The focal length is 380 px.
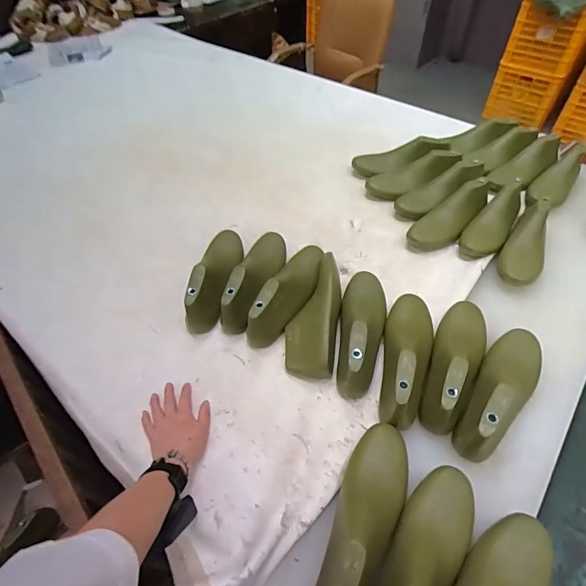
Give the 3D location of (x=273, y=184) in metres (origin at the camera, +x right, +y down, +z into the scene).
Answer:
(-0.056, -0.306, 1.068)

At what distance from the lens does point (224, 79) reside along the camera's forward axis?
1.50 metres

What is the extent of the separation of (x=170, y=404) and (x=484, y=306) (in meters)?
0.61

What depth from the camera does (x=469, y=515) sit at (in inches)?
19.69

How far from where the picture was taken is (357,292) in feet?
2.45

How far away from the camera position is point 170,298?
886 mm

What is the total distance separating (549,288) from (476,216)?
0.709 ft

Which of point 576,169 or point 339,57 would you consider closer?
point 576,169

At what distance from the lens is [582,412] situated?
0.65 meters

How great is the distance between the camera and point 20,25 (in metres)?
1.86

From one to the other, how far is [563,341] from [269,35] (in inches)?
99.35

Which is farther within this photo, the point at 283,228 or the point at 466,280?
the point at 283,228

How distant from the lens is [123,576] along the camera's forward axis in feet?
0.86

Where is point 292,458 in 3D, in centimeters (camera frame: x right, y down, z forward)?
(-0.1, 25.2, 57.5)

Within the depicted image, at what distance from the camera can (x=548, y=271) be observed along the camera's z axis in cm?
81.0

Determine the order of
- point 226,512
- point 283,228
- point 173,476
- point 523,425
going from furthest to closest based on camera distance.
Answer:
point 283,228 → point 523,425 → point 226,512 → point 173,476

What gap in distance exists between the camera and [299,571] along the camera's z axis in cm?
49.4

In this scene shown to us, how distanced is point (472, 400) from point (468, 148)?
742 millimetres

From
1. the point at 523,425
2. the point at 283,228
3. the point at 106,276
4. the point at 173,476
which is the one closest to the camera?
the point at 173,476

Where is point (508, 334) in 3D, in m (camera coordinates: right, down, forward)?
(0.379, 0.074, 0.665)

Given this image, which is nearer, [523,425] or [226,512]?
[226,512]

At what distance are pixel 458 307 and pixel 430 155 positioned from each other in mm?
461

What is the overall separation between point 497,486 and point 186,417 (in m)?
0.48
